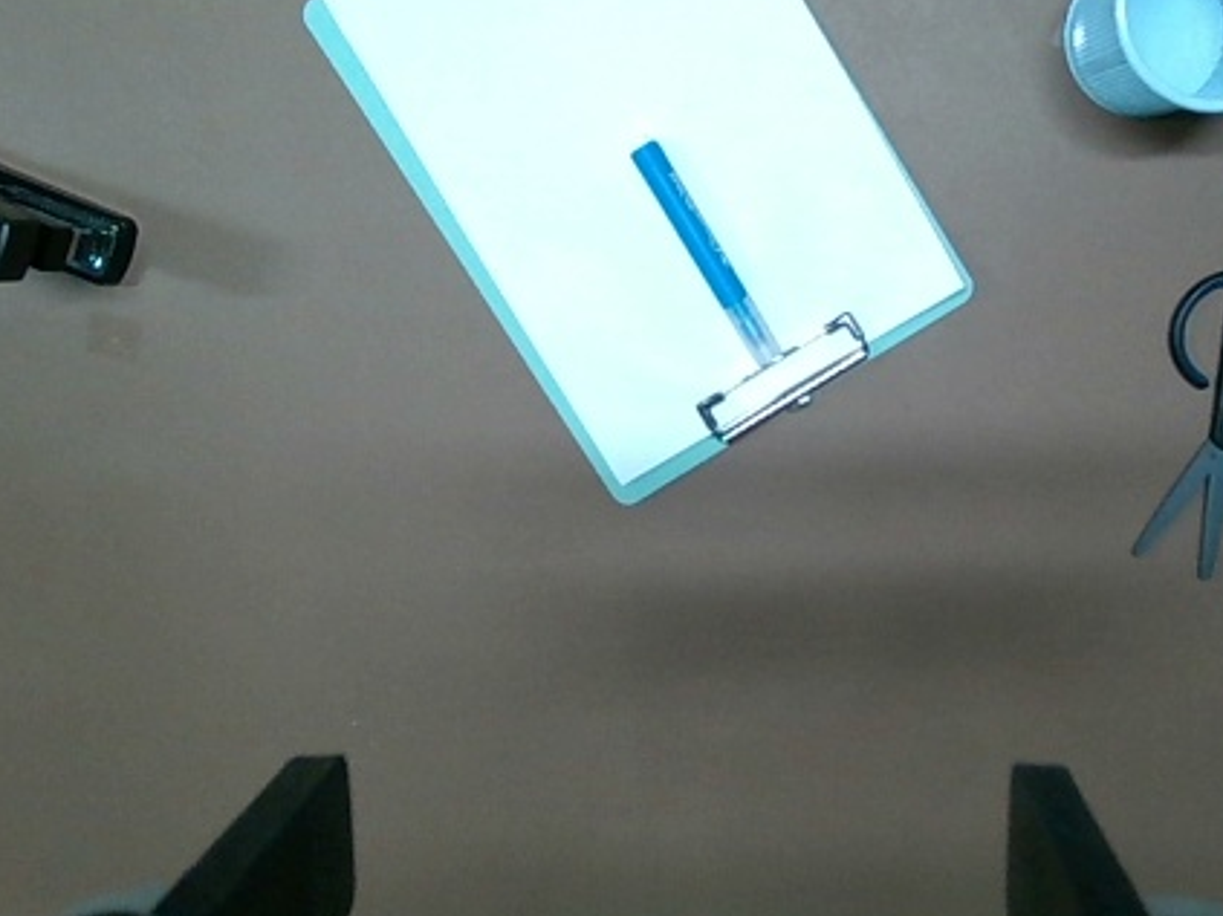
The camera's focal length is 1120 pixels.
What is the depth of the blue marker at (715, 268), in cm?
57.1
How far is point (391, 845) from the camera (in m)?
0.637
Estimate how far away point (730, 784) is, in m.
0.625
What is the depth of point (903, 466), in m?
0.597
